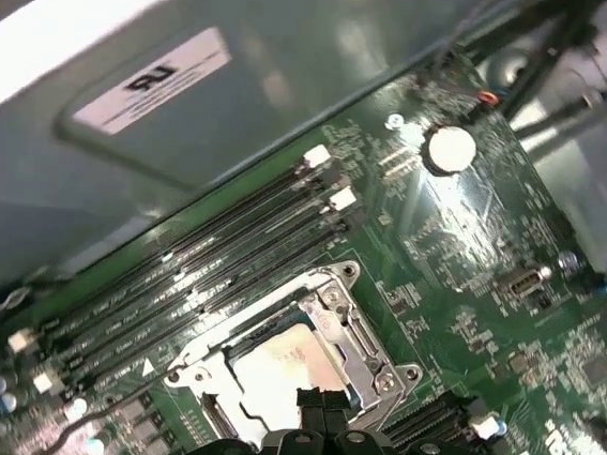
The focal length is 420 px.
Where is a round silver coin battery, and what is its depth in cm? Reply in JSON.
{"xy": [452, 147], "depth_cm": 18.6}
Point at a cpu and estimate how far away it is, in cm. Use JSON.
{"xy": [276, 369], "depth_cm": 18.8}
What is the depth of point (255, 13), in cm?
7.9
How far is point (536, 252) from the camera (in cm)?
19.4
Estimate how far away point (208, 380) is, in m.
0.192
